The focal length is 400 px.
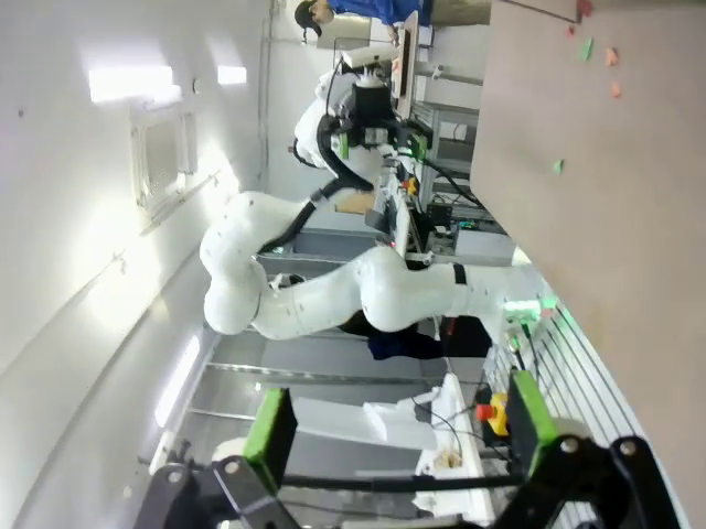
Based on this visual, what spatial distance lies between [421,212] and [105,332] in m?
1.997

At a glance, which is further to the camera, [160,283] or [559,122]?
[160,283]

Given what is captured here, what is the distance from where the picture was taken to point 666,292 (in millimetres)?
277

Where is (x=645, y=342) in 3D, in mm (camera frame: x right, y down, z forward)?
(288, 64, 301)

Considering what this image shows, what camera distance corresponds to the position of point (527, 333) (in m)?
0.748

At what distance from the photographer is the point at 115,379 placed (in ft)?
7.253

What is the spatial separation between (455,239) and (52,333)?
227.1cm

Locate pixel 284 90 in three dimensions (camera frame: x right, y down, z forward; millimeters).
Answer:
(-835, -2593, 5203)

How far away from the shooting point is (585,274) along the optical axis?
42.0 centimetres

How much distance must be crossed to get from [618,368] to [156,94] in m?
2.940

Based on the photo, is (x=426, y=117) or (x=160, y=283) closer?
(x=426, y=117)

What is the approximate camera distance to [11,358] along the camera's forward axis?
132.3 cm

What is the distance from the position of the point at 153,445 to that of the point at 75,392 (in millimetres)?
1089

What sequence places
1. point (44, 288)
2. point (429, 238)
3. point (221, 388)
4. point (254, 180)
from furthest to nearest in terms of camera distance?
point (254, 180)
point (221, 388)
point (429, 238)
point (44, 288)

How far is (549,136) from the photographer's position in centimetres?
50.5

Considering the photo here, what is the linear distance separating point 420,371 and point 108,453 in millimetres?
2674

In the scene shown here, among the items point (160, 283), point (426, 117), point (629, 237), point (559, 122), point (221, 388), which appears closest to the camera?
point (629, 237)

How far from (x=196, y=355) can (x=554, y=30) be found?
3565mm

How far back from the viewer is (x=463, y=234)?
2221 mm

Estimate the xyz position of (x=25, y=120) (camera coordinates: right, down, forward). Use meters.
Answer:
(-1.412, -0.687, 1.280)

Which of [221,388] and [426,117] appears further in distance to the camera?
[221,388]

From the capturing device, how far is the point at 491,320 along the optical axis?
0.794m

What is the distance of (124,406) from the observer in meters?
2.291
